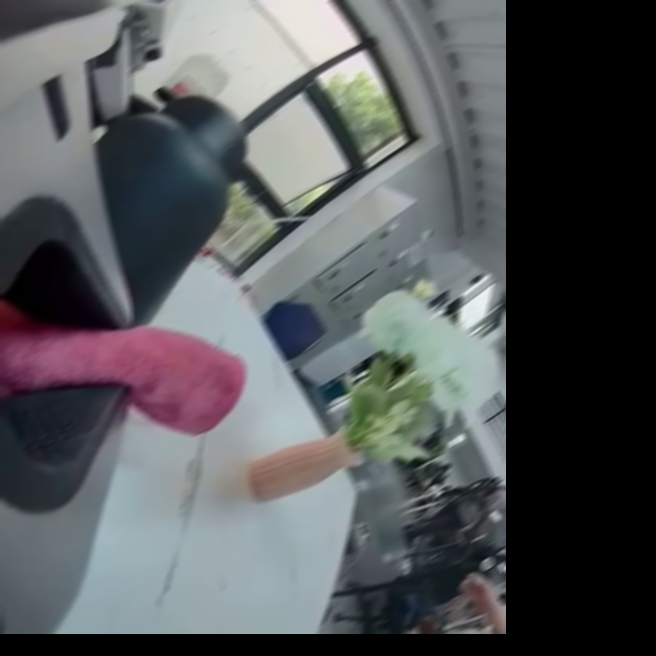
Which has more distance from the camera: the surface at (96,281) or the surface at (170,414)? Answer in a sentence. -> That would be the surface at (170,414).
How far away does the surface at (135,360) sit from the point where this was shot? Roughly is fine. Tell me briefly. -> Roughly 9 cm.
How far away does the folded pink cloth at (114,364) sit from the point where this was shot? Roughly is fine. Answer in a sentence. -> It's roughly 9 cm from the lens.
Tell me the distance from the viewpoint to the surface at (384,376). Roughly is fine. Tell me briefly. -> About 18 cm from the camera.
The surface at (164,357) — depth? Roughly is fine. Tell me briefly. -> About 10 cm from the camera.
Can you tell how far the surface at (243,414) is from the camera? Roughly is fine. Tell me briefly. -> Close to 33 cm.
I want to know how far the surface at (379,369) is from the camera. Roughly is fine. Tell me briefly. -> 19 cm, roughly.
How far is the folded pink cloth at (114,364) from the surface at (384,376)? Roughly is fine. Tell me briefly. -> Approximately 20 cm.
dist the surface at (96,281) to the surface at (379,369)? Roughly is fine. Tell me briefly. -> About 21 cm apart.
